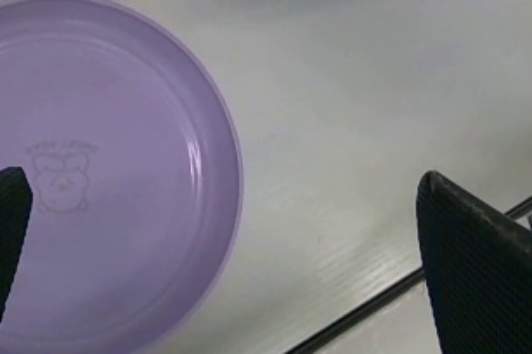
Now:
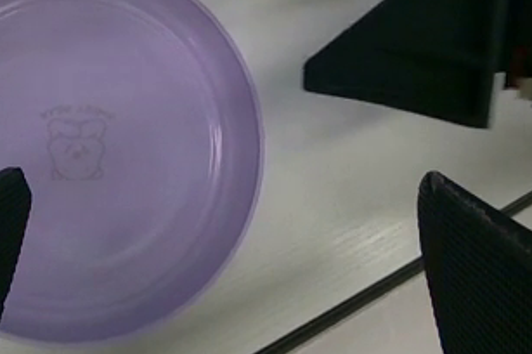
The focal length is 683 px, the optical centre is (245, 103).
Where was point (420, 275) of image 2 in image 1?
[411, 289]
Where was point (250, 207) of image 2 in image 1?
[233, 231]
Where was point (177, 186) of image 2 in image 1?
[161, 214]
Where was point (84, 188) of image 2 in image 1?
[70, 219]
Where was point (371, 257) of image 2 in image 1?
[356, 278]
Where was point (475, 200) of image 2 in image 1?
on the gripper
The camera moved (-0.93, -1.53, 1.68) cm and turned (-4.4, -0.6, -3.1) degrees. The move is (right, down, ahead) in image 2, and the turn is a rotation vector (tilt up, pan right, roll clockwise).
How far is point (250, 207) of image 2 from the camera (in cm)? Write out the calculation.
In image 1: (233, 231)
Lens distortion: small
Without the rotation = (233, 231) rotated by (4.4, 0.6, 3.1) degrees = (235, 177)
Shift in y = 177 - 207 = -30 px
Pixels from centre = 177 - 103 = 74 px
Depth = (focal length · move down - pixels from centre · move ahead) / shift = (683 · (-1.53) - 74 · 1.68) / (-30) = (-1044.99 - 124.32) / (-30) = -1169.31 / (-30) = 39.0 cm
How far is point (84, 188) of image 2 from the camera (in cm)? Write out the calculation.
In image 1: (70, 219)
Lens distortion: small
Without the rotation = (70, 219) rotated by (4.4, 0.6, 3.1) degrees = (75, 156)
Shift in y = 156 - 188 = -32 px
Pixels from centre = 156 - 103 = 53 px
Depth = (focal length · move down - pixels from centre · move ahead) / shift = (683 · (-1.53) - 53 · 1.68) / (-32) = (-1044.99 - 89.04) / (-32) = -1134.03 / (-32) = 35.4 cm
